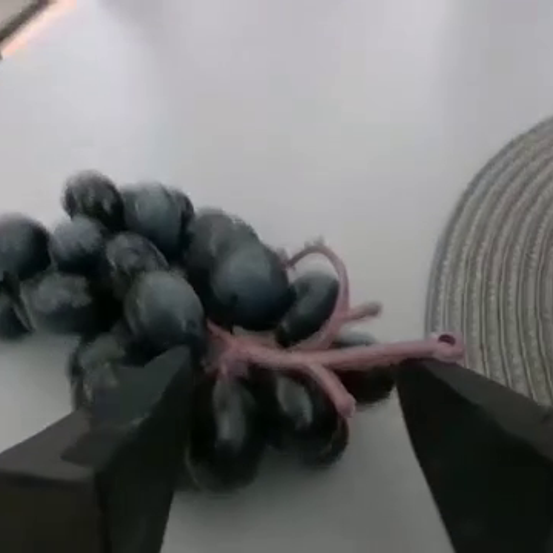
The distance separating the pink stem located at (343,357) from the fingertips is 1.1 centimeters.
